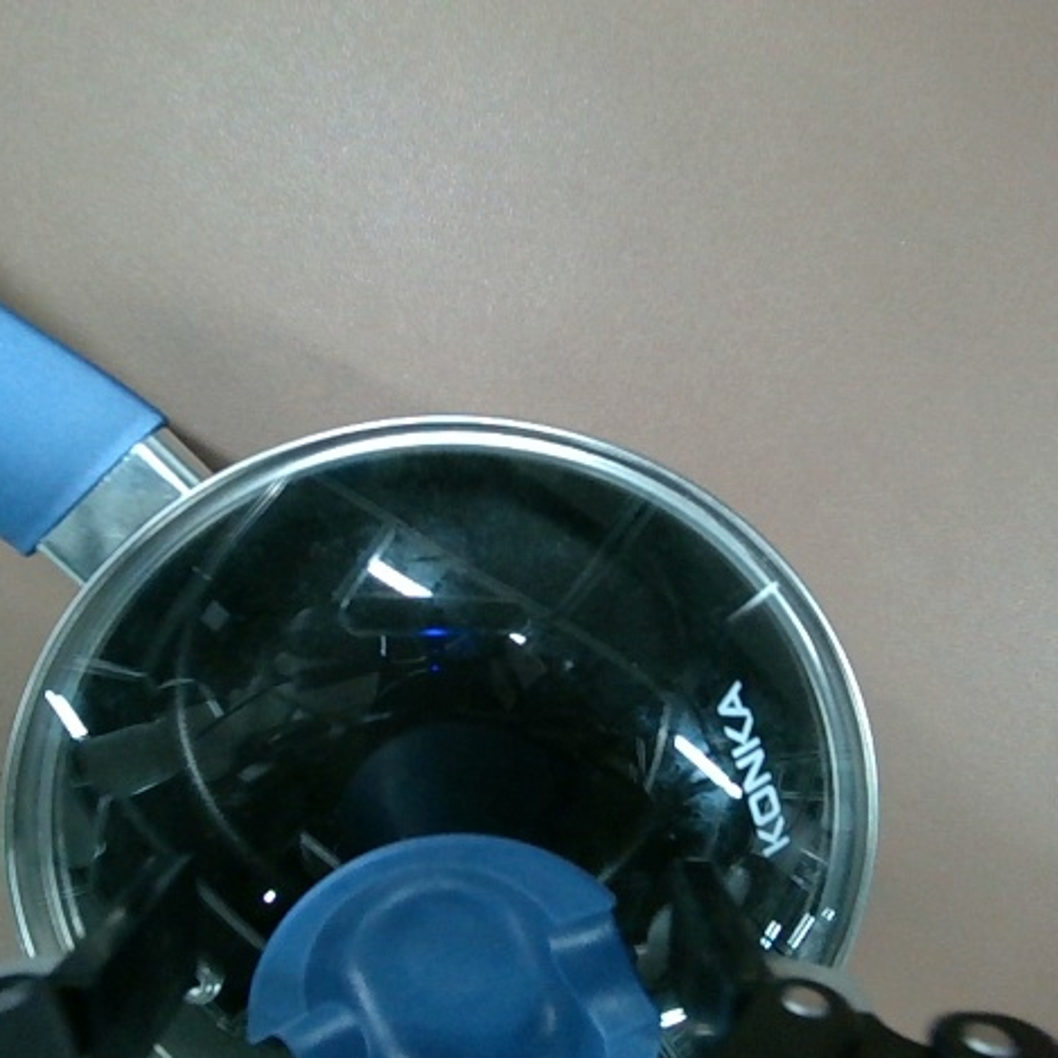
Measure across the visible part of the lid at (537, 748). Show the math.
Real size: about 16.7 cm
Opposite edges: (11, 751), (866, 747)
Apparent size = sqrt((866 - 11)^2 + (751 - 747)^2) = 855 px
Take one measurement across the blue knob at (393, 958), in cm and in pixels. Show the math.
Real size: about 5.5 cm
Opposite edges: (262, 958), (630, 958)
Apparent size = 630 - 262 = 368 px
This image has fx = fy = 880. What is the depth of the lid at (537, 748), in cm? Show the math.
Depth = focal length * real size / apparent size = 880 * 16.7 / 855 = 17.2 cm
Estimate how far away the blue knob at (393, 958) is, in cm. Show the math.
Depth = focal length * real size / apparent size = 880 * 5.5 / 368 = 13.2 cm
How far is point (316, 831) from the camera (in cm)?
17.8
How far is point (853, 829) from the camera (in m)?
0.18
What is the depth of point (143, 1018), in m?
0.13
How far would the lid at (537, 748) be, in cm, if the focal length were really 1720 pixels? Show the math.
Depth = focal length * real size / apparent size = 1720 * 16.7 / 855 = 33.6 cm
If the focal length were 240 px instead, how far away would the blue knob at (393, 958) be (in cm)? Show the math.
Depth = focal length * real size / apparent size = 240 * 5.5 / 368 = 3.6 cm
